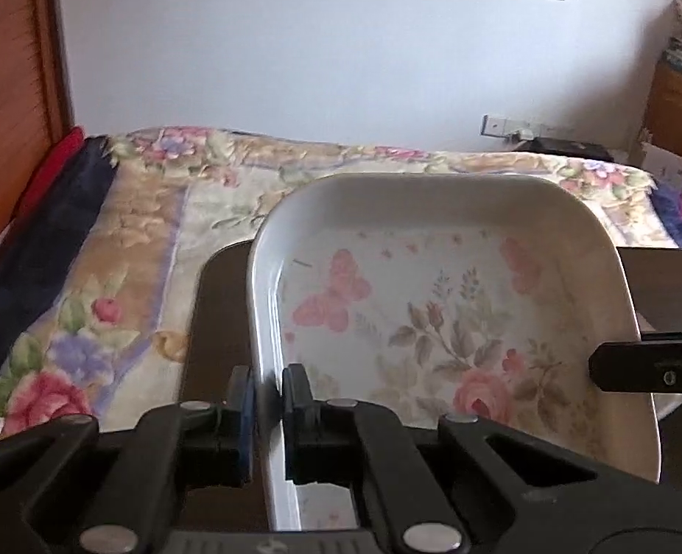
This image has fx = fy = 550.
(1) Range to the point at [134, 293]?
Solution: 770 mm
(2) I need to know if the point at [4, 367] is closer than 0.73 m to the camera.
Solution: yes
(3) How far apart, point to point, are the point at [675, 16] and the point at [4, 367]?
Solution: 2488 mm
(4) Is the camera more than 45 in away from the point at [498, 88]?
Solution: yes
